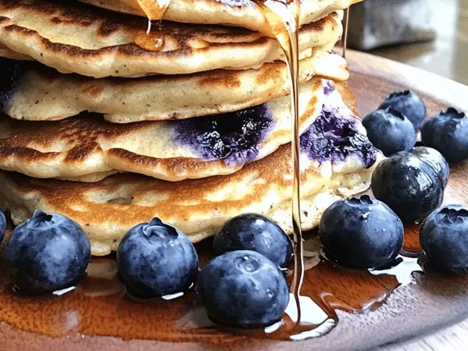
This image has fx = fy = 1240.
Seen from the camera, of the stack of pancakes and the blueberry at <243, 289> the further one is the stack of pancakes.
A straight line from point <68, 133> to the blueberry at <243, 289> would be 0.063 m long.
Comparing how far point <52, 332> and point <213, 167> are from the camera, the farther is point <213, 167>.
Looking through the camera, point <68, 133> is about 0.283 m away.
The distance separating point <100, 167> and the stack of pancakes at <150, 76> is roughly 0.023 m.
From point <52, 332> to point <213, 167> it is 0.058 m.
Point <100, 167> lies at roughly 0.276 m from the camera.
